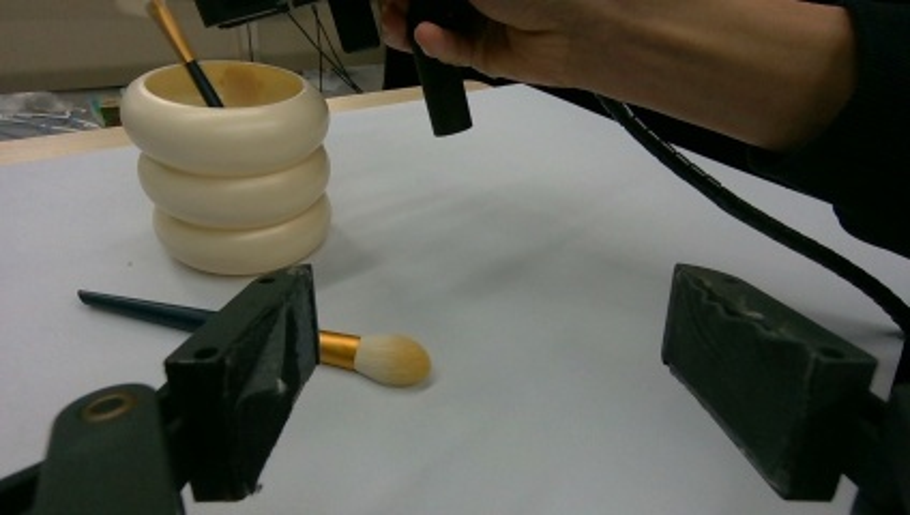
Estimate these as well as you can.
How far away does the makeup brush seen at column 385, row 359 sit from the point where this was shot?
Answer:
216 mm
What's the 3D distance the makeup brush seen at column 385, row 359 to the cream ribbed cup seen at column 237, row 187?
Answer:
114 mm
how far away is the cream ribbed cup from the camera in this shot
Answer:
233 mm
